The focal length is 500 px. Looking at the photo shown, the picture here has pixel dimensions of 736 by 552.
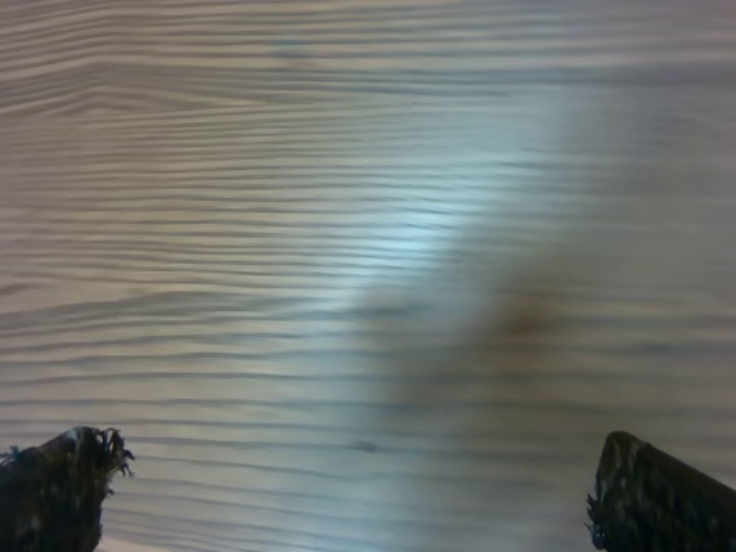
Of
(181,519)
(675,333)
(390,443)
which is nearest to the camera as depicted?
(675,333)

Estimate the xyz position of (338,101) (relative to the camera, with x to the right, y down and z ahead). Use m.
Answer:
(-0.012, -0.069, 0.198)

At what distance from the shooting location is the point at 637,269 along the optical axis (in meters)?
0.178

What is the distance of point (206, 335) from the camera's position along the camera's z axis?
0.216m

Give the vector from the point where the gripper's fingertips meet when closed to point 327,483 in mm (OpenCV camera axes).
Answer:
(-15, 52, 112)

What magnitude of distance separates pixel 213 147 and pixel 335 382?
11.1 cm

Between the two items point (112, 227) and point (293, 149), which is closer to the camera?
point (293, 149)

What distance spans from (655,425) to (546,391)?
39mm

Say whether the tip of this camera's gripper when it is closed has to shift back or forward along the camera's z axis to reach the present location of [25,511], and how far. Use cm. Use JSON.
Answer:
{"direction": "back", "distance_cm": 2.5}

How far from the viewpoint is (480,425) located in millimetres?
192

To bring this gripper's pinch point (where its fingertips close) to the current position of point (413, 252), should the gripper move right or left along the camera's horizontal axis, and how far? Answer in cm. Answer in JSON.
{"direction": "right", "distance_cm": 1.9}

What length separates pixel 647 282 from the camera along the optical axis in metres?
0.177

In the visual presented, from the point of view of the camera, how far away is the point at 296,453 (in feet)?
0.686

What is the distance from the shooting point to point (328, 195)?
20.1 centimetres

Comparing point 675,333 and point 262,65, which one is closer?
point 675,333

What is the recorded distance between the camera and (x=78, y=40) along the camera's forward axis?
22.2cm

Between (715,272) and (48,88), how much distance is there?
288 millimetres

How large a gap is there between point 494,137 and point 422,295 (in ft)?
0.214

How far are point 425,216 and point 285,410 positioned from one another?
9.9cm

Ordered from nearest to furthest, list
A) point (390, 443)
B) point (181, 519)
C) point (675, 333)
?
point (675, 333), point (390, 443), point (181, 519)

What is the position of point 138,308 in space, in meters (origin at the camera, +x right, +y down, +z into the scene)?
(-0.104, 0.015, 0.223)

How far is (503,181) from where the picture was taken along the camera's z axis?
0.186 m

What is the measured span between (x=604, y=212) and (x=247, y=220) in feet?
0.455

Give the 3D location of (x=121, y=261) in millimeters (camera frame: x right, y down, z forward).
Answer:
(-112, -7, 223)

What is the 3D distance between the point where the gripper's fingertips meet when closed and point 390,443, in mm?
111

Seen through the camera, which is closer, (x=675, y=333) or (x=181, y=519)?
(x=675, y=333)

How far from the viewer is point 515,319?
187mm
